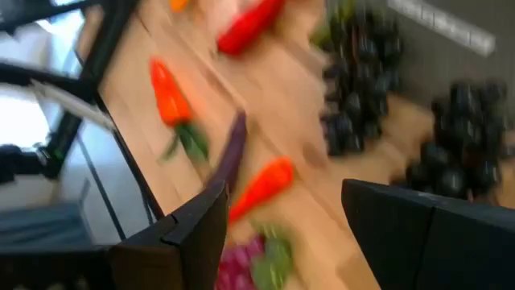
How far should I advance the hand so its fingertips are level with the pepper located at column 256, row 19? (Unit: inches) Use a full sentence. The remaining forward travel before the fingers are even with the pepper located at column 256, row 19 is 9.6 inches.
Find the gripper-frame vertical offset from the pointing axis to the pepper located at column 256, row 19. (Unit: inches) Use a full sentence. In the eye-in-hand camera, the up/down gap between the gripper's aim and the pepper located at column 256, row 19 is 3.4 inches up.
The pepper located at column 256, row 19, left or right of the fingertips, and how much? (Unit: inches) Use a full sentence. Measured sideways from the fingers, the position of the pepper located at column 256, row 19 is 0.7 inches to the left.
